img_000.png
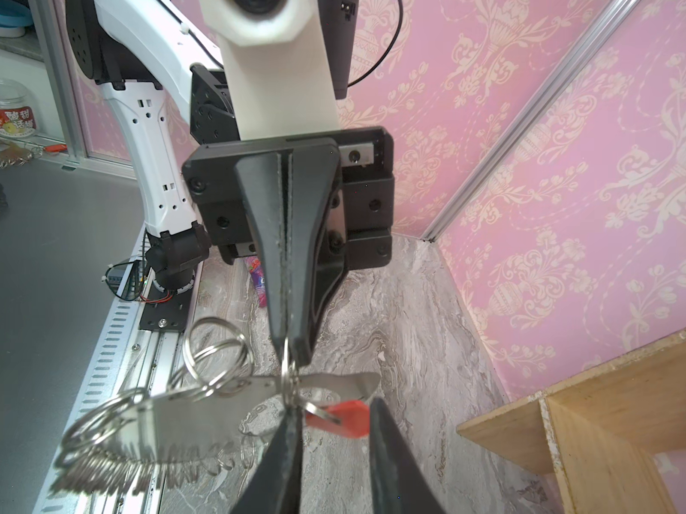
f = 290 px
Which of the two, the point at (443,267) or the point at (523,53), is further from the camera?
The point at (443,267).
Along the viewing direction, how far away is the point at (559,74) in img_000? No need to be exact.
694 mm.
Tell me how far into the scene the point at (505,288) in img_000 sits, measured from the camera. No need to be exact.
788 mm.
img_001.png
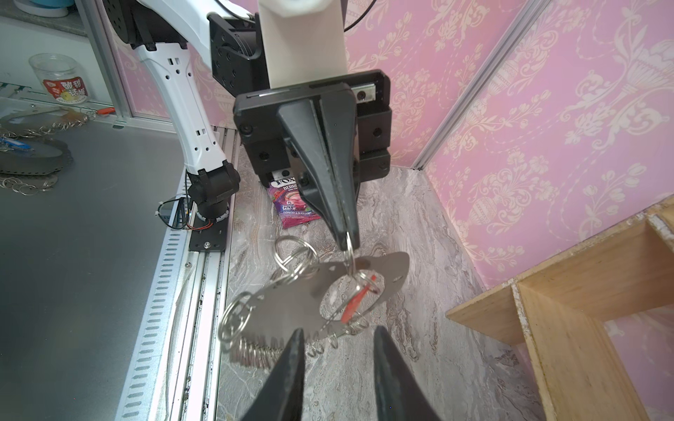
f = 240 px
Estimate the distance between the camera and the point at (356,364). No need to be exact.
479 mm.
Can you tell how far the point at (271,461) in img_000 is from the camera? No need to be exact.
69 mm.
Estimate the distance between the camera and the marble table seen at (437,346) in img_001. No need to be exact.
560 mm.
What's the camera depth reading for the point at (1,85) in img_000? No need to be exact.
562 mm.
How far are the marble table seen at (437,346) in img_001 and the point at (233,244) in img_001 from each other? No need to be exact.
528 mm.
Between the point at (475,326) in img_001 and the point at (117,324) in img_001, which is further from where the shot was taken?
The point at (475,326) in img_001.
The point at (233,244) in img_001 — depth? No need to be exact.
542 mm.
